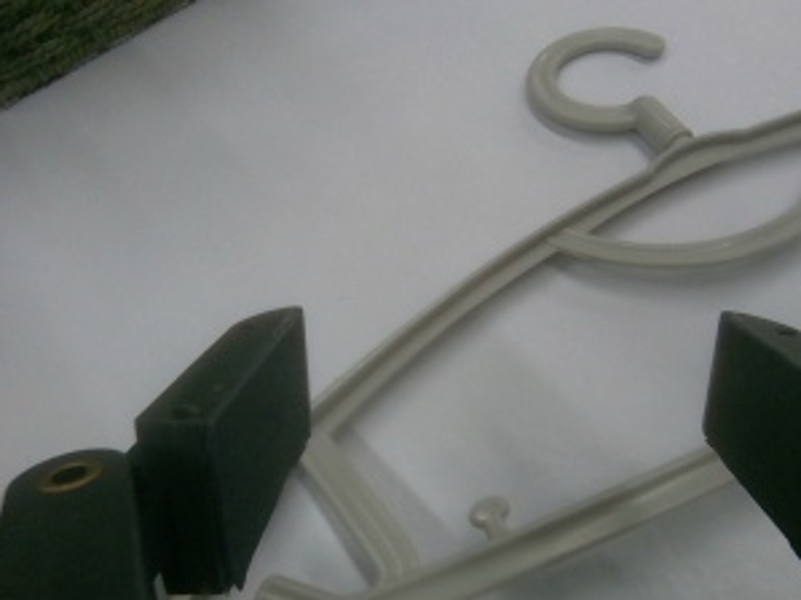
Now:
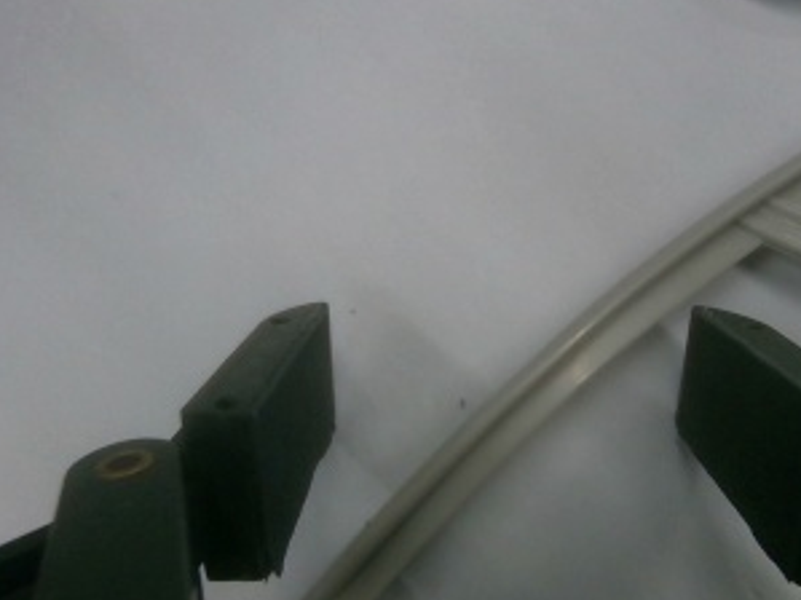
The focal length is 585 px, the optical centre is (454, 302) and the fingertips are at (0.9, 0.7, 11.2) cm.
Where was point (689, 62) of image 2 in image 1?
[527, 166]
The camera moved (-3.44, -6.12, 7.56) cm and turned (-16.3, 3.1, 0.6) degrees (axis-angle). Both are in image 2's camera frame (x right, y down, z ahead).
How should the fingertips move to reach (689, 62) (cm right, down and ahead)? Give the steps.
Match in image 1: (527, 166)
Lens distortion: small
Without the rotation = (527, 166) rotated by (16.3, -3.1, -0.6) degrees = (499, -27)
Shift in x = 499 − 689 = -190 px
Pixels from centre = 499 − 454 = 45 px
Depth = (focal length × move right − pixels from centre × move ahead) ÷ shift = (585 × (-3.44) − 45 × 7.56) ÷ (-190) = (-2012.4 − 340.2) ÷ (-190) = -2352.6 ÷ (-190) = 12.4 cm
Right of the camera = (x − centre x) × depth ÷ focal length = (689 − 454) × 12.4 ÷ 585 = 5.0 cm
Down from the camera = (y − centre y) × depth ÷ focal length = (62 − 302) × 12.4 ÷ 585 = -5.1 cm
Offset = (right, down, depth) − fingertips = (5.0, -5.1, 12.4) − (0.9, 0.7, 11.2) = (4.1, -5.8, 1.2) cm
Between the fingers? no
